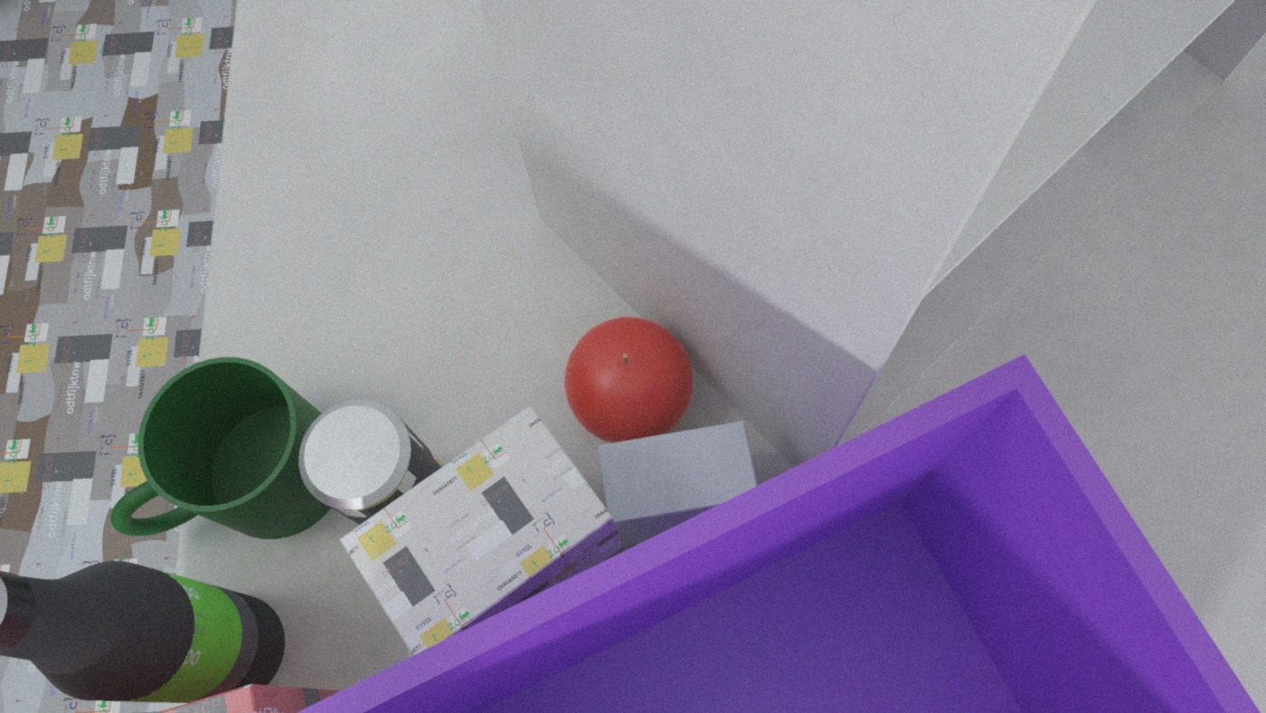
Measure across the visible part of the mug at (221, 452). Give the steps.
Real size ≈ 8.9 cm
Edges: (220, 523), (223, 357)
Apparent size = √((223 - 220)² + (523 - 357)²) = 166 px
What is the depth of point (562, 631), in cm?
41.0
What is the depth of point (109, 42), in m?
1.509
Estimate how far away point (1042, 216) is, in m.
0.643
